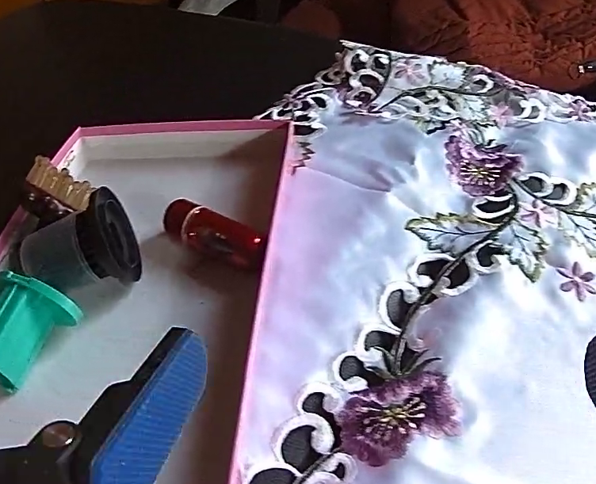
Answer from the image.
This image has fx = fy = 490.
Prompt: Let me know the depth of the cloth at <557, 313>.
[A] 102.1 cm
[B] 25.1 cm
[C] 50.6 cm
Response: [B] 25.1 cm

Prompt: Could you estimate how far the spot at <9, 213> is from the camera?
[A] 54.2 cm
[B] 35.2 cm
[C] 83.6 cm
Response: [B] 35.2 cm

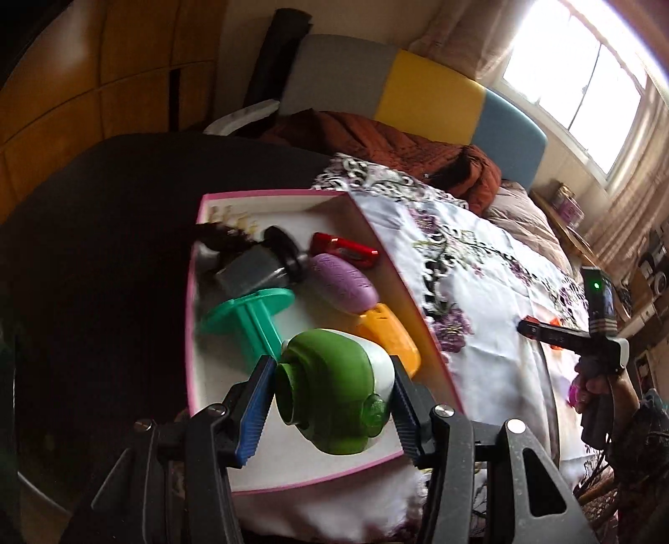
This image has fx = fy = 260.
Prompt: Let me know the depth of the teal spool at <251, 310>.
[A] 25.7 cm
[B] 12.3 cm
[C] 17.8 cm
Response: [C] 17.8 cm

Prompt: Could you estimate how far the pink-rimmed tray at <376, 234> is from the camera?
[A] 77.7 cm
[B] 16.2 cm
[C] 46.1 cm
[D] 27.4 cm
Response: [D] 27.4 cm

